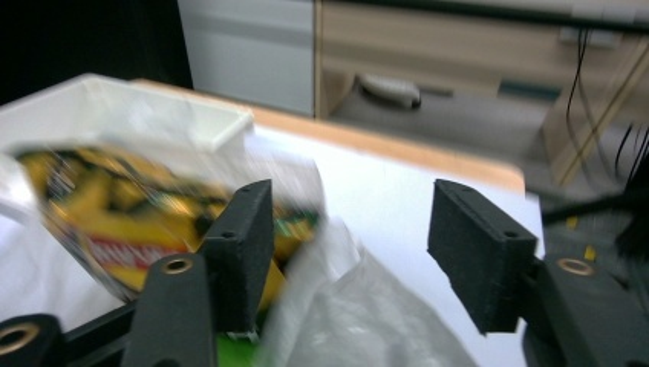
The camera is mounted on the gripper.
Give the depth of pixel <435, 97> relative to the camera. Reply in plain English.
The distance from the camera to pixel <435, 97> comes out to 207.2 cm.
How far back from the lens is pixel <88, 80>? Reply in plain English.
The distance between the lens and pixel <88, 80> is 49.8 cm.
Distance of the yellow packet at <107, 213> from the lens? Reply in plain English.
From the look of it, the yellow packet at <107, 213> is 15.1 cm from the camera.
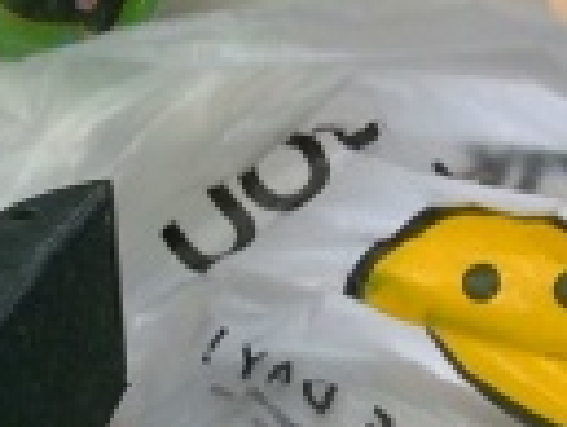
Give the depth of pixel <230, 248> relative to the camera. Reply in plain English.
The distance from the camera to pixel <230, 248> comes out to 27.2 cm.
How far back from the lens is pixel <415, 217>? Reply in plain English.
The distance between the lens and pixel <415, 217> is 27.9 cm.
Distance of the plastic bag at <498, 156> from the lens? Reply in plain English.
From the look of it, the plastic bag at <498, 156> is 23.7 cm from the camera.
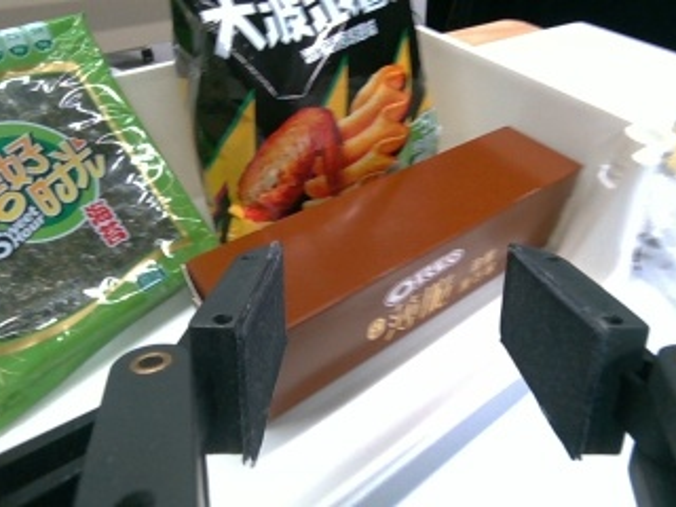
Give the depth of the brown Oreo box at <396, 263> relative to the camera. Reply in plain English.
The distance from the camera to the brown Oreo box at <396, 263> comes out to 16.9 cm.
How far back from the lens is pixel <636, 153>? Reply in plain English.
The distance between the lens and pixel <636, 153> is 19.0 cm.
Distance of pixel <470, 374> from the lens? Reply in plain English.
From the look of it, pixel <470, 374> is 19.5 cm from the camera.
